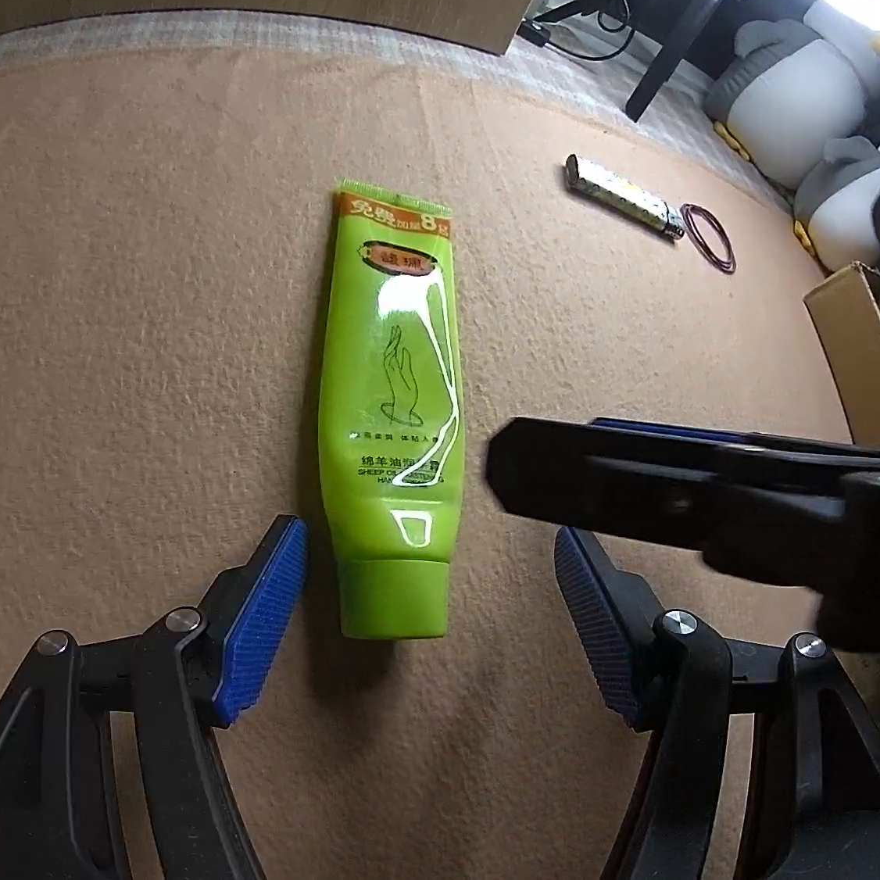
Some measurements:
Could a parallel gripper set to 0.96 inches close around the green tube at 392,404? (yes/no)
no
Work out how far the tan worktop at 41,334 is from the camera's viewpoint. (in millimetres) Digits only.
112
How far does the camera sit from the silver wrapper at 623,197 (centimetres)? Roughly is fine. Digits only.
23
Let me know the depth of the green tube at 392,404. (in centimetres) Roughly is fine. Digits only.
14
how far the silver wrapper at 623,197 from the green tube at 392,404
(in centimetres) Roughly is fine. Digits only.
19
